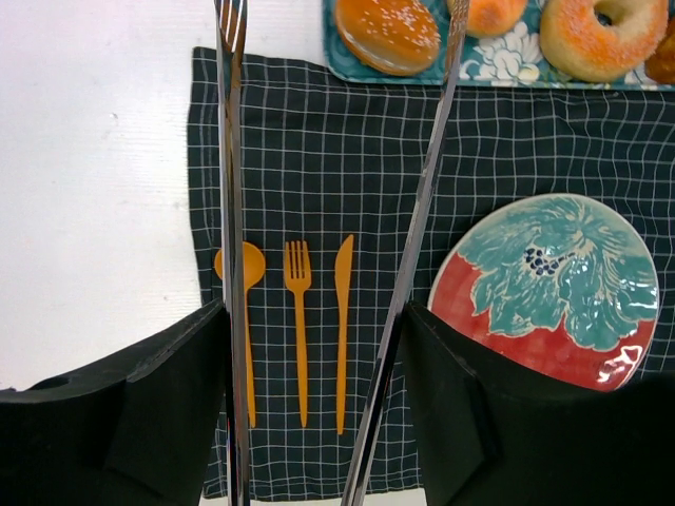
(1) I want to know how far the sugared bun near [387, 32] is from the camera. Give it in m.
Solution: roughly 0.290 m
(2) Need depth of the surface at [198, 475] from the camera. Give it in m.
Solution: roughly 0.110 m
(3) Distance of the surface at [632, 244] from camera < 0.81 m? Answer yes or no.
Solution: yes
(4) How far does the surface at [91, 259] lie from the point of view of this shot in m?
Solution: roughly 0.344 m
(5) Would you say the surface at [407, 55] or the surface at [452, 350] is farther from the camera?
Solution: the surface at [407, 55]
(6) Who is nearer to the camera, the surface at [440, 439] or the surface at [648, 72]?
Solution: the surface at [440, 439]
